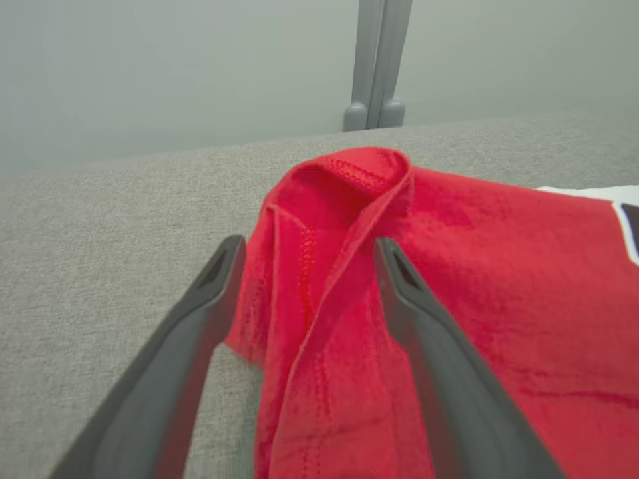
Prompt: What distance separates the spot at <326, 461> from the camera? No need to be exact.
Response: 11 cm

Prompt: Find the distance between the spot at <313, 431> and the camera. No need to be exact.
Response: 11 cm

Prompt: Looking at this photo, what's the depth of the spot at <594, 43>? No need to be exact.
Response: 52 cm

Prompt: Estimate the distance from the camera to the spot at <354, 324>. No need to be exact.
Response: 12 cm

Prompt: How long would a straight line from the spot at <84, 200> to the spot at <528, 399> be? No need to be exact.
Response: 27 cm

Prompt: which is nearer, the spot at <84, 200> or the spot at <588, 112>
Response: The spot at <84, 200>

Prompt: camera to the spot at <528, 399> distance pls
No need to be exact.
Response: 13 cm

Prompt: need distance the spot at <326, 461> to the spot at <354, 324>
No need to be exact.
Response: 5 cm

